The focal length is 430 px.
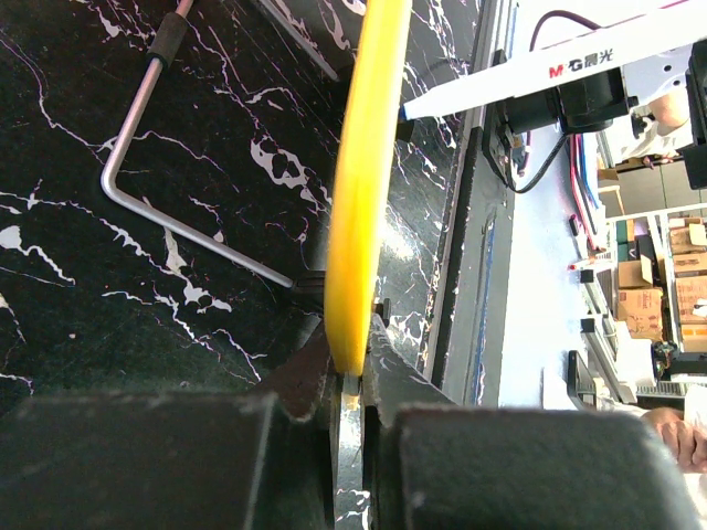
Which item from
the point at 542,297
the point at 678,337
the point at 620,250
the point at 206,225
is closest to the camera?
the point at 206,225

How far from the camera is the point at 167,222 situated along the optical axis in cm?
18.9

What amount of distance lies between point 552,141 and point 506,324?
1.580 ft

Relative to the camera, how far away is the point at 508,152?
55.5 cm

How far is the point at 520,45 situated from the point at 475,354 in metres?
0.566

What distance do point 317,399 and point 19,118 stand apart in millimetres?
150

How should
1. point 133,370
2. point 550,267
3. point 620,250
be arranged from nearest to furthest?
1. point 133,370
2. point 550,267
3. point 620,250

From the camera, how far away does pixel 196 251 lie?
198 millimetres

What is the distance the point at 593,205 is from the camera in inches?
40.15

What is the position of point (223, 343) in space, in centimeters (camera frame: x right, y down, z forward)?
(-6.3, 3.6, 20.5)

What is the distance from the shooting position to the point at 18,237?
0.145 metres

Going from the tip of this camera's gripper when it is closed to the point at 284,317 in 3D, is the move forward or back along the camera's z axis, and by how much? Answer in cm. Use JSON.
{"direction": "forward", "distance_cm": 8.7}

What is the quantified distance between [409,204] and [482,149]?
0.190 metres

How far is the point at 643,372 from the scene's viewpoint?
94.1 centimetres

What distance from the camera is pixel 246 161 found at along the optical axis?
22.8 cm

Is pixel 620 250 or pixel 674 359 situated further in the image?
pixel 620 250

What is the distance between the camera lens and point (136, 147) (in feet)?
0.595

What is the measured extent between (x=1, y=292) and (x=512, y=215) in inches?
21.00

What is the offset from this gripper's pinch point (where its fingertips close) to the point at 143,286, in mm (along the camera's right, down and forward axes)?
(-86, -12, 28)

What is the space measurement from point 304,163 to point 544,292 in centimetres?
50.8

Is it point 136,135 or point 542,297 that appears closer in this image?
point 136,135

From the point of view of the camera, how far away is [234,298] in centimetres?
21.3

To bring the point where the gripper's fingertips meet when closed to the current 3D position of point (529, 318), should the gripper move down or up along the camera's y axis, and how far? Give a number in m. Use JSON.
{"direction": "down", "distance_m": 0.047}

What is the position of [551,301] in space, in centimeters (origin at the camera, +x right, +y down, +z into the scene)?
(31.1, 5.2, 67.8)

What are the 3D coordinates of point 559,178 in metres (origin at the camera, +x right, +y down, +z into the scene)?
(0.394, -0.175, 0.825)

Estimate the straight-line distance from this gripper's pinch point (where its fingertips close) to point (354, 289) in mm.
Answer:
63
